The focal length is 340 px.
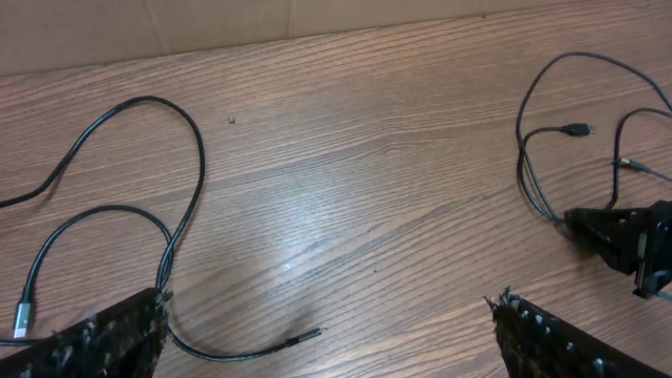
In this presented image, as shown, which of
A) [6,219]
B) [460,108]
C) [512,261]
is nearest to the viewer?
[6,219]

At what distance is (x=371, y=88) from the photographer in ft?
1.443

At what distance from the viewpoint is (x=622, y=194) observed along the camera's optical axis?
47.8cm

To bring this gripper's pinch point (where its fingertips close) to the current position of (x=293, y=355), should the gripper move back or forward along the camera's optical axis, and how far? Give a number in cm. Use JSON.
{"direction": "forward", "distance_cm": 25.2}

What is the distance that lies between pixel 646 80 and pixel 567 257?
0.348m

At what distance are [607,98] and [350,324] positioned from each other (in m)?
0.514

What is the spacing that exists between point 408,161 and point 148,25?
325 mm

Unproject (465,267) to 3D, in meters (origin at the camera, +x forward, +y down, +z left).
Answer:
(0.406, 0.093, -0.153)

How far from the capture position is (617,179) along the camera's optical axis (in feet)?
1.576

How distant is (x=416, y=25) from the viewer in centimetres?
47.9

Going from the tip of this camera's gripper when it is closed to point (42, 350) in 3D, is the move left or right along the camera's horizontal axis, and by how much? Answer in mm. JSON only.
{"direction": "left", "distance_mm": 51}

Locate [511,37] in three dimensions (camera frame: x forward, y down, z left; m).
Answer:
(0.509, -0.229, -0.262)

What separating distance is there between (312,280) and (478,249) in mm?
206

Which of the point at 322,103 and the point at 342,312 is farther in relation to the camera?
the point at 322,103

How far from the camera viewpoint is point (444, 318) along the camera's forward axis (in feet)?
1.268

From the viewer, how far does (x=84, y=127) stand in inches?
14.21

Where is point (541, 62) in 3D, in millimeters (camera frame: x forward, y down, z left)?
(508, -191, -306)

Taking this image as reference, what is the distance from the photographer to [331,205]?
393mm

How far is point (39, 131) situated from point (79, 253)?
0.450ft

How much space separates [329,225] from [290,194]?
5.6cm

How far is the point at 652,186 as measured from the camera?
19.36 inches

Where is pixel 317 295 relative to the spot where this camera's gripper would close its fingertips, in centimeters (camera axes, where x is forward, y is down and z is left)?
(27.0, 8.0, 2.1)

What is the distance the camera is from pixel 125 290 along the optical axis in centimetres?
33.2

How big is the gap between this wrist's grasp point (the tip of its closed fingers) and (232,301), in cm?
28.6

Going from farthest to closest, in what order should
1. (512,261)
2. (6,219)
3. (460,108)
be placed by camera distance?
(460,108) → (512,261) → (6,219)

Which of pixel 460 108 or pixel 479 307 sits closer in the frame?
pixel 479 307
